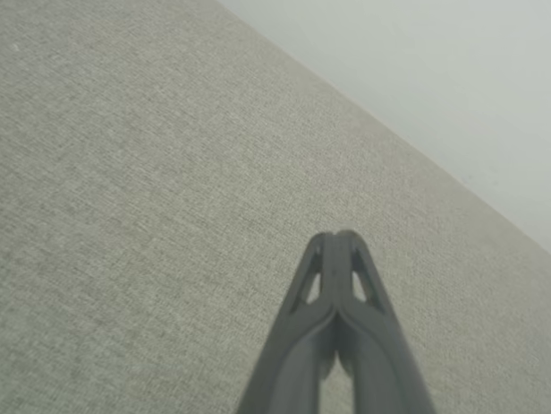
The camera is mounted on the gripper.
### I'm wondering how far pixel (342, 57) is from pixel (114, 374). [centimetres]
56.1

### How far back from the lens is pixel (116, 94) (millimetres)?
270

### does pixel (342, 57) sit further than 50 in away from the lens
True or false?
False.

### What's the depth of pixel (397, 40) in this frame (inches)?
23.6

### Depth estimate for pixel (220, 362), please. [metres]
0.197

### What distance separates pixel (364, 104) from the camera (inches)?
26.1

